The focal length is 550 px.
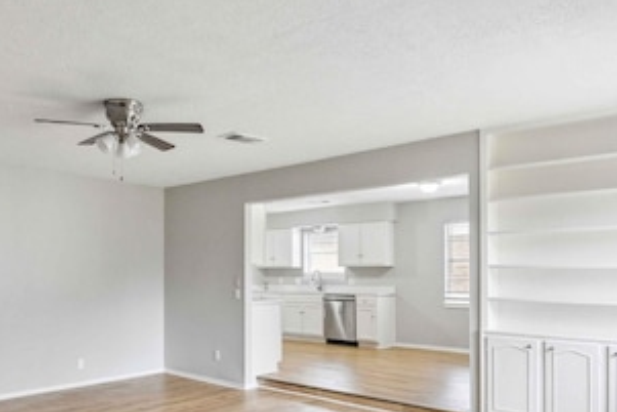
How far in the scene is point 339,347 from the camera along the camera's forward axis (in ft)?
29.9

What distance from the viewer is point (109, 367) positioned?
6.26 m

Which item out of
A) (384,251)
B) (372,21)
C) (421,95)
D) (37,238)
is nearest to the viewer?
(372,21)

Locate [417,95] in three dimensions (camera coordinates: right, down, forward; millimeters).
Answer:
(658, -691, 3918)

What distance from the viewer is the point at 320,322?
9.78 metres

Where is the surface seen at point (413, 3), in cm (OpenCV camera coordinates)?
(41, -86, 266)

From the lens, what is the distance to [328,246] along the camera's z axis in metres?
10.6

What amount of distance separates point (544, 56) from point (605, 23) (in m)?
0.38

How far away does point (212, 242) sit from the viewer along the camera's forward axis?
670 cm

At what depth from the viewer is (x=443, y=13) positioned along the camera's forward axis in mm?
2780

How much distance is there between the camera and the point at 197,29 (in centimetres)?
274

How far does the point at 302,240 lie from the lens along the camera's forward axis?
10.9 m

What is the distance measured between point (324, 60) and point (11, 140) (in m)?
2.92

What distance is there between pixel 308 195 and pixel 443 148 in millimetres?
1473

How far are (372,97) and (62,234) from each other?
394 centimetres

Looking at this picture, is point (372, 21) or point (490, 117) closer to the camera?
point (372, 21)

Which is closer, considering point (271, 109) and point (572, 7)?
point (572, 7)

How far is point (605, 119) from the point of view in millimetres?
4591

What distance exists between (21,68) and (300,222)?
804cm

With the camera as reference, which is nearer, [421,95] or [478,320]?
[421,95]

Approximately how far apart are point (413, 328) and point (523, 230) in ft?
16.6

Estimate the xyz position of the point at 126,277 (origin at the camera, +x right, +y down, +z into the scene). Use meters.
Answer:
(-2.34, 0.91, 6.63)

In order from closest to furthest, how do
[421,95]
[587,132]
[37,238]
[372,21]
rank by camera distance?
1. [372,21]
2. [421,95]
3. [587,132]
4. [37,238]
